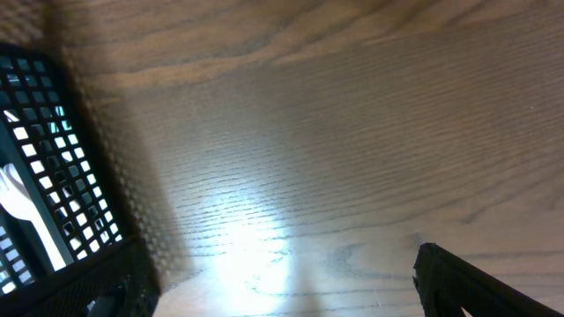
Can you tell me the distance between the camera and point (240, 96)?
250 mm

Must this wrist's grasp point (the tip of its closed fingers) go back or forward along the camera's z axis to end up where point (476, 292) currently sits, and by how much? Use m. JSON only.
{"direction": "back", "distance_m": 0.028}

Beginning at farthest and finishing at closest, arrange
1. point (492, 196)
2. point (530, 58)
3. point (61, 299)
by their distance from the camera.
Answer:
point (492, 196) → point (530, 58) → point (61, 299)

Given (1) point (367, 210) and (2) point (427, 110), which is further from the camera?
(1) point (367, 210)

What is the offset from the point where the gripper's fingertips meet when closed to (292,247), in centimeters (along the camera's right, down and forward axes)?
(1.3, 5.5, 18.9)

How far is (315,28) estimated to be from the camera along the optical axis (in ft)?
0.769

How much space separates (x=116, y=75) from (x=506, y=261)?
408 mm

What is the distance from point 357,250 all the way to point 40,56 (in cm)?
32.6

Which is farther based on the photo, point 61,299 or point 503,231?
point 503,231

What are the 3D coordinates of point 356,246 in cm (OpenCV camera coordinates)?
(7.6, 8.8, 28.1)

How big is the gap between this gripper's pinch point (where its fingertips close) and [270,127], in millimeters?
172

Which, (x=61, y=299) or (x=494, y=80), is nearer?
(x=61, y=299)

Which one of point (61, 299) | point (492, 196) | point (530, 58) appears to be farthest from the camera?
point (492, 196)

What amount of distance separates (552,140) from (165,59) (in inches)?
13.60

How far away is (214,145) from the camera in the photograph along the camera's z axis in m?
0.261

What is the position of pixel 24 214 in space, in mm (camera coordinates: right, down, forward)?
(-236, 53, 261)

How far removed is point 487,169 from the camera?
0.258m

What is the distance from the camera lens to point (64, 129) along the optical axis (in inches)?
9.12

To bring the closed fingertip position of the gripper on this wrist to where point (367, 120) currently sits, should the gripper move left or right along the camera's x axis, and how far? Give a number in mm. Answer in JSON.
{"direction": "right", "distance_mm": 78}

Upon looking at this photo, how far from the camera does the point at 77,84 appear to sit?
0.251m

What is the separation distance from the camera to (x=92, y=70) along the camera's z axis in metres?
0.247

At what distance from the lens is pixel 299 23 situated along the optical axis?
23.4cm

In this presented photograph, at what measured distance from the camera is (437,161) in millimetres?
258

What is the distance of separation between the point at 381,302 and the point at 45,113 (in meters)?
0.349

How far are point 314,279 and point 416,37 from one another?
0.244 m

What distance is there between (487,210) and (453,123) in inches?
3.65

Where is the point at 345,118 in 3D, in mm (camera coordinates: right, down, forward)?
(58, -34, 251)
